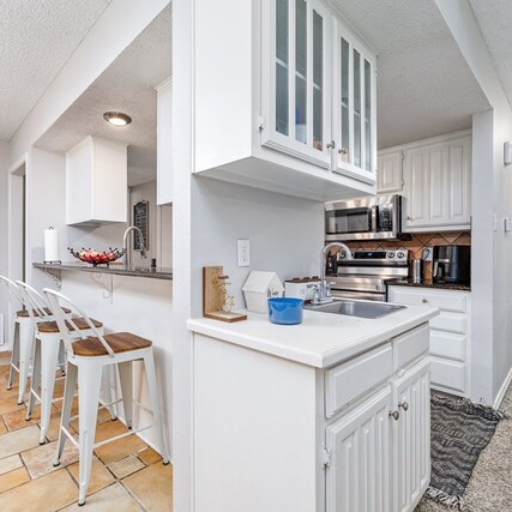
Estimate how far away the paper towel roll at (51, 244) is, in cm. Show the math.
Opposite edges: (50, 227), (51, 262)
Real span: about 33.5 cm
Span in the image = sqrt((51 - 50)^2 + (262 - 227)^2) = 35 px
Focal length: about 340 px
Distance from the camera = focal length * real span / span in the image = 340 * 33.5 / 35 = 325.4 cm
